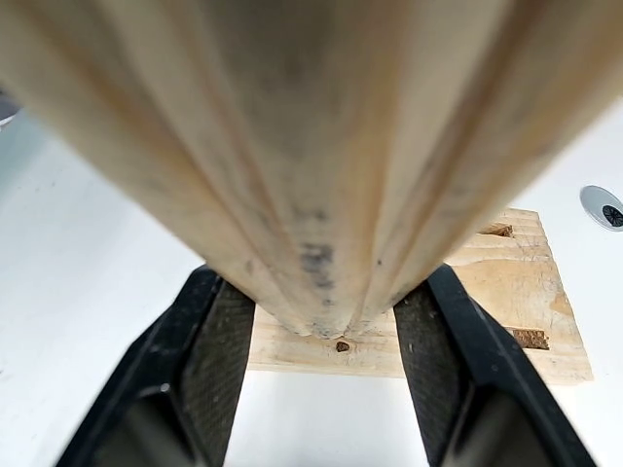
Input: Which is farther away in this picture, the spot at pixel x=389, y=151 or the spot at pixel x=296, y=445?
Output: spot at pixel x=296, y=445
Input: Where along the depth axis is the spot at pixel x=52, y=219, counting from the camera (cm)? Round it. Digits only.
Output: 21
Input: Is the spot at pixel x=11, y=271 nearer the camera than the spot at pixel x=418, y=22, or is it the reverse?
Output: spot at pixel x=418, y=22
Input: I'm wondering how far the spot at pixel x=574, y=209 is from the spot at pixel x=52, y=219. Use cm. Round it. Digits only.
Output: 43
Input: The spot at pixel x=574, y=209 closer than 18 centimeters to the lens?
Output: No.
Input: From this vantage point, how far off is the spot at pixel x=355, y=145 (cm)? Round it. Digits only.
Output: 4
